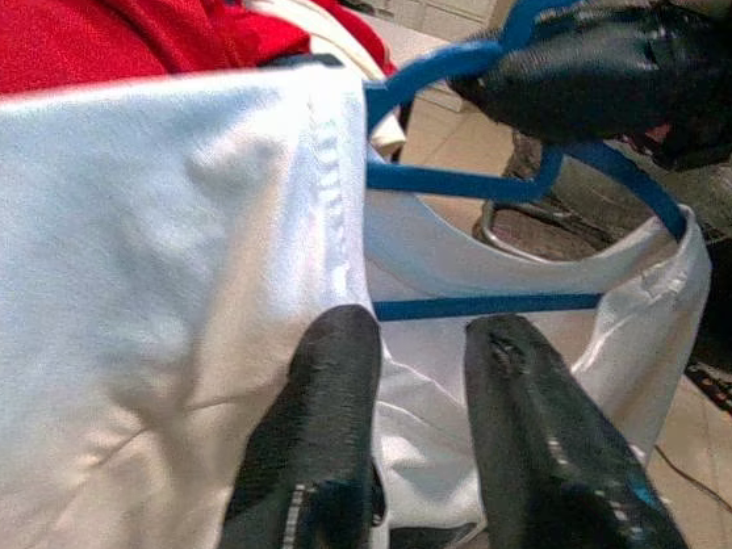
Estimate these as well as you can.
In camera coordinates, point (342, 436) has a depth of 6.5 centimetres.
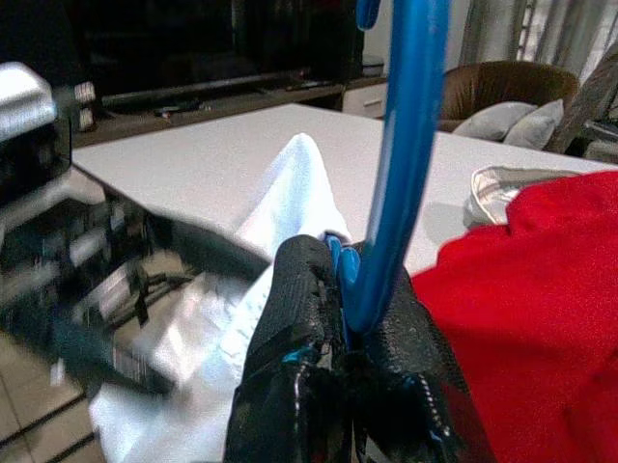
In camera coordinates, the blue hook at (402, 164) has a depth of 5.6 centimetres.
